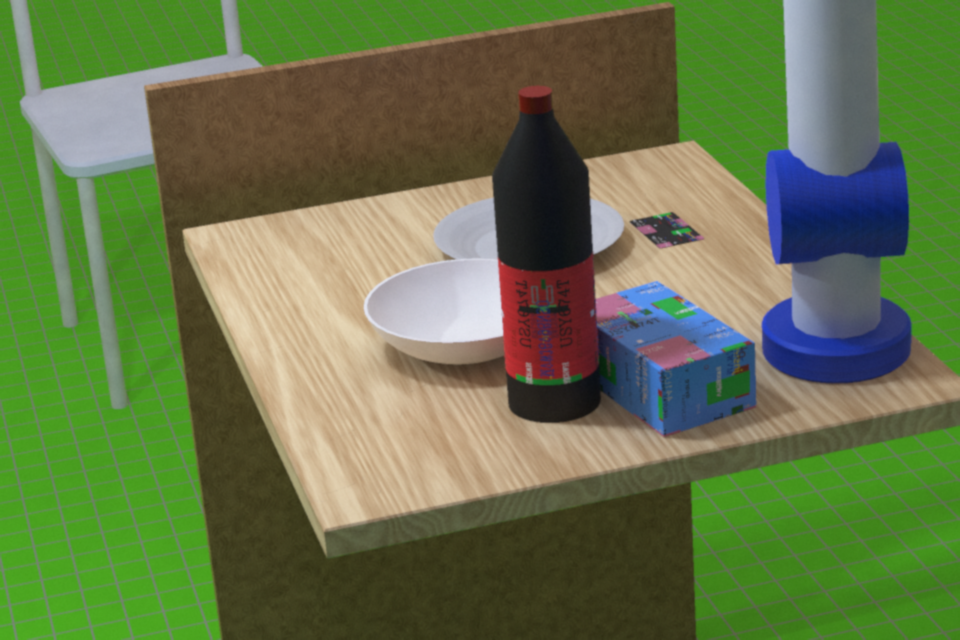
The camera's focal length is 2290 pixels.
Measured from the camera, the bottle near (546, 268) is 2.06 metres away.
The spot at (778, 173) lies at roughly 2.11 metres from the camera.
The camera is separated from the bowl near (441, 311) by 2.34 metres.
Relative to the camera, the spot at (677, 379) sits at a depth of 2.07 metres.
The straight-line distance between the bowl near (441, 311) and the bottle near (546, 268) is 0.30 metres.
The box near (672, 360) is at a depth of 2.08 metres.
